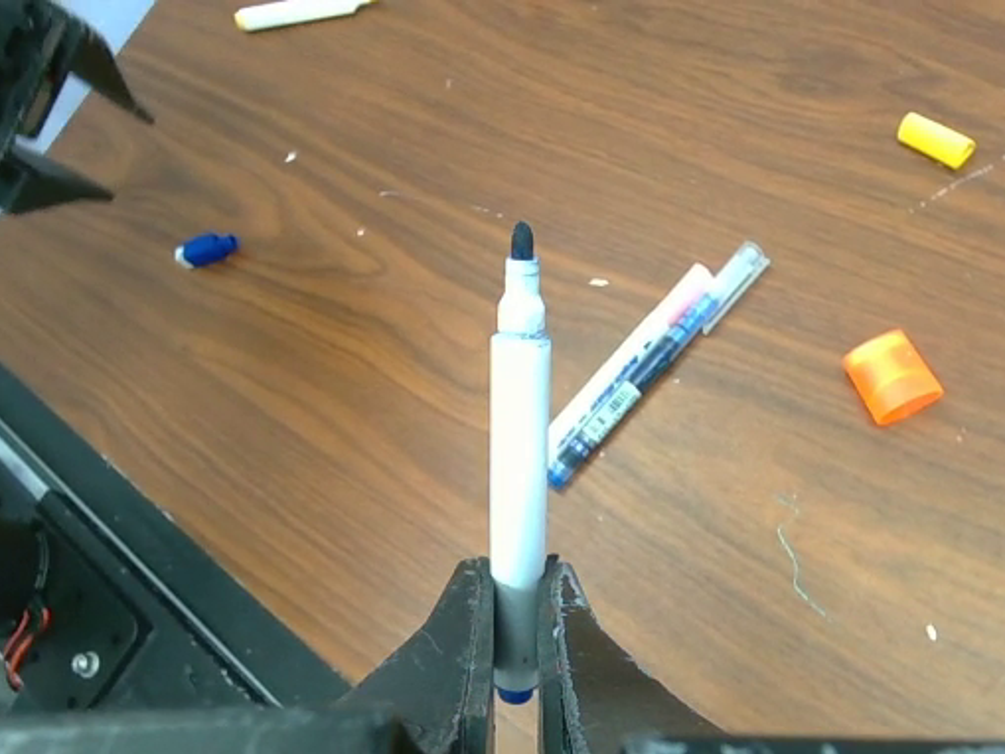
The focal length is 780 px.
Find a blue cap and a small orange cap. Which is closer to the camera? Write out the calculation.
Blue cap: at (208, 247), depth ≈ 46.5 cm
Small orange cap: at (889, 374), depth ≈ 30.6 cm
Depths: 30.6 < 46.5
Closer to the camera: small orange cap
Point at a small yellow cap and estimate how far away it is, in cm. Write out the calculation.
Pixel: (919, 133)
Edge pixels: (900, 122), (969, 157)
Size in the image = √((969 − 900)² + (157 − 122)²) = 77 px
Real size ≈ 3.3 cm
Depth = focal length × real size ÷ size in the image = 780 × 3.3 ÷ 77 = 33.4 cm
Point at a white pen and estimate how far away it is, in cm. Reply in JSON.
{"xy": [520, 344], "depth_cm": 11.5}
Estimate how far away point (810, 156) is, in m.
0.360
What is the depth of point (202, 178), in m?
0.503
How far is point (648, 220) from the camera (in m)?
0.380
